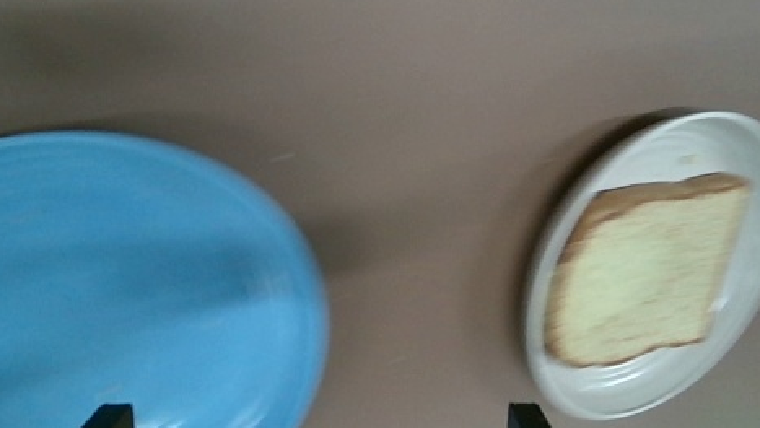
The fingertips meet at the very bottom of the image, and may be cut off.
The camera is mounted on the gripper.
Q1. Which way is the blue plate at (x=49, y=301) from the gripper, left or right?
A1. left

Q2. lateral offset of the beige plate at (x=755, y=197) from the end effector's fingertips. Answer in mm. Just the number. Count right as positive.
A2. +262

Q3. Would the gripper still be short of the blue plate at (x=49, y=301) after advancing 57 mm in the direction it points?
A3. yes

